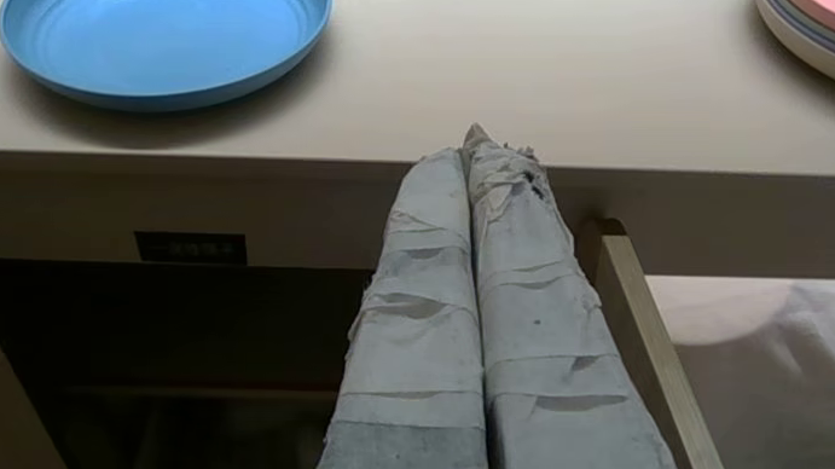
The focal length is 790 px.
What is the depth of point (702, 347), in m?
0.711
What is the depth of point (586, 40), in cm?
51.8
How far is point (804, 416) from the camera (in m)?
0.762
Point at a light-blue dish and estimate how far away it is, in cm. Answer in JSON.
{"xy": [161, 18], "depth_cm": 50.3}
